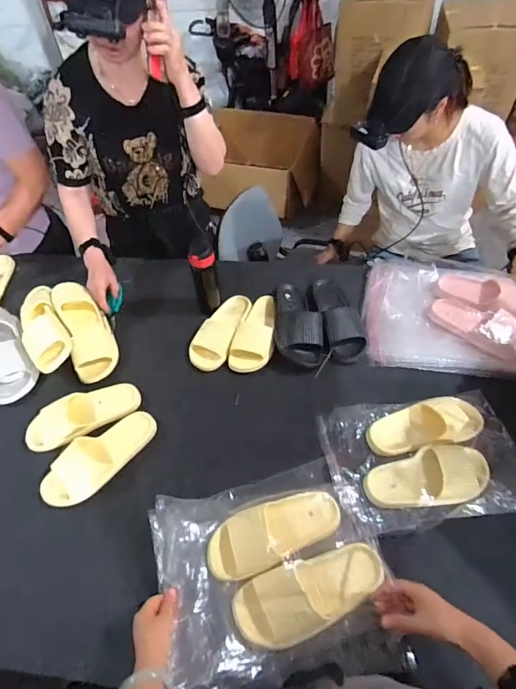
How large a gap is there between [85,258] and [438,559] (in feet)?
3.55

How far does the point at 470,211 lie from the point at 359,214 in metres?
0.37

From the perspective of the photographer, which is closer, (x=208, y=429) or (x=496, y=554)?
(x=496, y=554)

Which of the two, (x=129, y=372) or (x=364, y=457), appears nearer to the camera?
(x=364, y=457)

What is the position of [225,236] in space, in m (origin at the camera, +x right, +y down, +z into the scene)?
(-0.109, -0.362, 1.291)

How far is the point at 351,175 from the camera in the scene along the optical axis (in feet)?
4.30

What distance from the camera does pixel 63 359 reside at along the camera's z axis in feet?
3.09

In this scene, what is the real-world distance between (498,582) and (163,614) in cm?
57.9

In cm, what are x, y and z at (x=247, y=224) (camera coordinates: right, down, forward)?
(-3.9, -43.5, 139.6)

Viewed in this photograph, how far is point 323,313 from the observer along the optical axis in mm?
958

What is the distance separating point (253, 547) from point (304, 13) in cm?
265.1

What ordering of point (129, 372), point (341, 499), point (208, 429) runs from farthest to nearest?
point (129, 372) > point (208, 429) > point (341, 499)

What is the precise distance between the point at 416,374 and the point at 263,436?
38.9cm

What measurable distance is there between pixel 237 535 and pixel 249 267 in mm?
775

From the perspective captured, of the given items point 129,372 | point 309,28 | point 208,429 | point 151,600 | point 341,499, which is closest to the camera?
point 151,600

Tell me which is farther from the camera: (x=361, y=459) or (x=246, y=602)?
(x=361, y=459)

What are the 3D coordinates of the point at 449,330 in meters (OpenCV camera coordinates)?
(0.465, -0.034, 0.935)

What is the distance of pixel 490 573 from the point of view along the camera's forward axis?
68.2cm

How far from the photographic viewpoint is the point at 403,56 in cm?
88.3

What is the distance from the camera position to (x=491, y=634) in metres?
0.49

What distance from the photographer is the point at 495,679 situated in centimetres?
46.3

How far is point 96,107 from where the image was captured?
3.099 ft

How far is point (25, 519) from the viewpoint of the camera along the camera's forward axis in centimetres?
79.5
